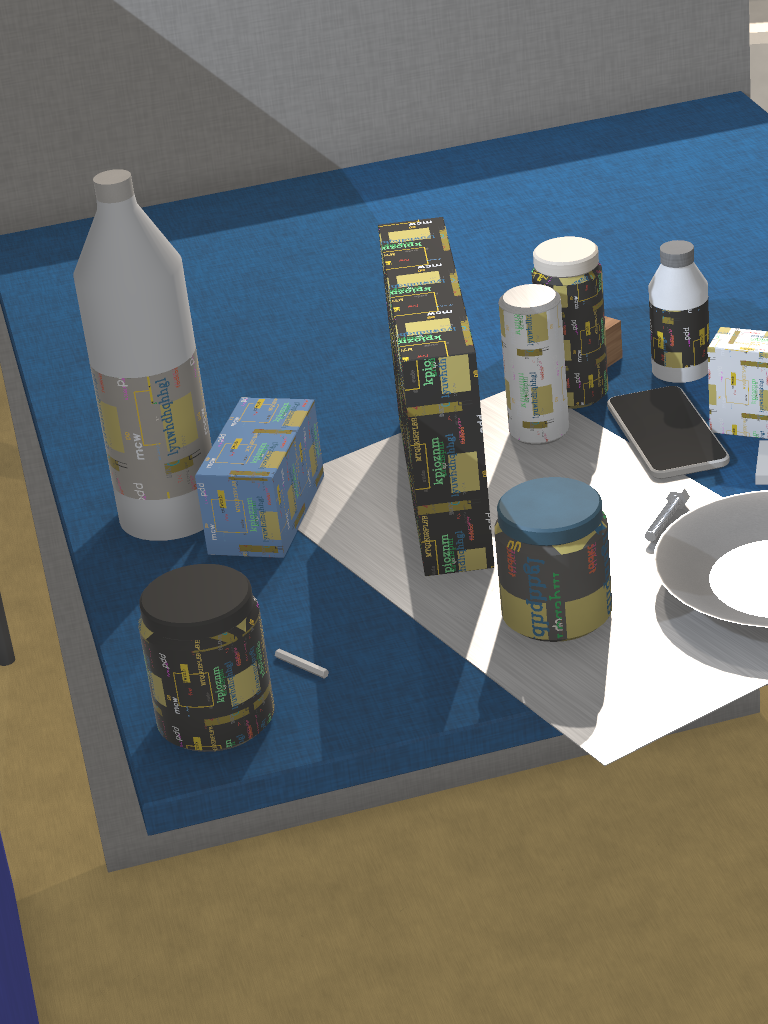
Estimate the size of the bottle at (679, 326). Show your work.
Physical span ≈ 12.9 cm
Edges: (677, 240), (681, 382)
Span in the image = √((681 − 677)² + (382 − 240)²) = 142 px
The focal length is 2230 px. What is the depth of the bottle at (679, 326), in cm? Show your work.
Depth = focal length × physical span / span in the image = 2230 × 12.9 / 142 = 202.6 cm
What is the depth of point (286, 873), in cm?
290.3
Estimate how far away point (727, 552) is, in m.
1.770
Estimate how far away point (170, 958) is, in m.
2.785
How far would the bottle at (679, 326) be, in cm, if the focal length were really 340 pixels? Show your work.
Depth = focal length × physical span / span in the image = 340 × 12.9 / 142 = 30.9 cm
